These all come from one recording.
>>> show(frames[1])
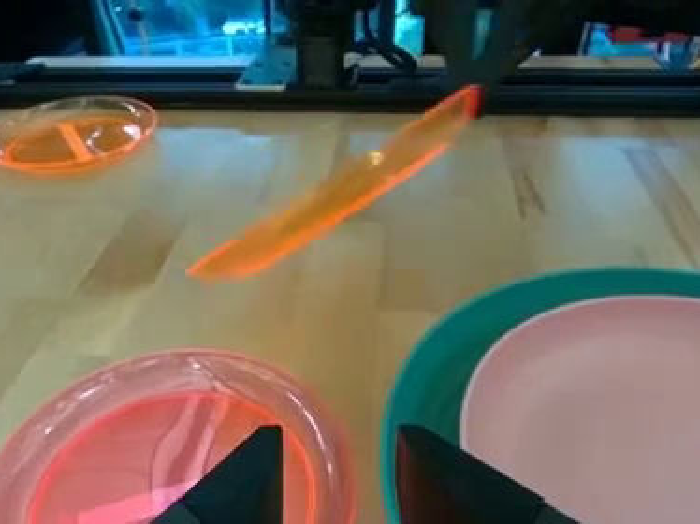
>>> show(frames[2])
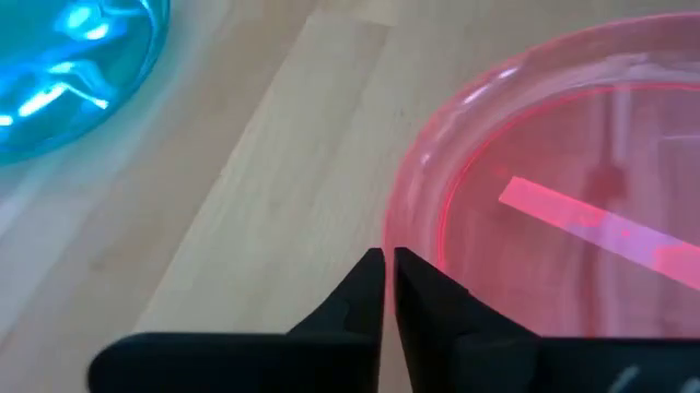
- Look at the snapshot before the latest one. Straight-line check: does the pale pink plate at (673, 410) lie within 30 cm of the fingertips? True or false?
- true
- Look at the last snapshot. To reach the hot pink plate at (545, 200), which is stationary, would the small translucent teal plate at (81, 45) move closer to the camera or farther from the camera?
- closer
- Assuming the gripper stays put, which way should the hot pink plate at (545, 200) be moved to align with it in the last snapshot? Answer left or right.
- left
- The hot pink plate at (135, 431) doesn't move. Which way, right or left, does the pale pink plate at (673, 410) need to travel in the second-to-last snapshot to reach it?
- left
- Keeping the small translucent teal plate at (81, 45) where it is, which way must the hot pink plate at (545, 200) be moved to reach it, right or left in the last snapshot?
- left
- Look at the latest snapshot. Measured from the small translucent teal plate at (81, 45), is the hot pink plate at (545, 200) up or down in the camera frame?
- down
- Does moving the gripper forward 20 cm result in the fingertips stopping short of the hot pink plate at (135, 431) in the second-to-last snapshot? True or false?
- false
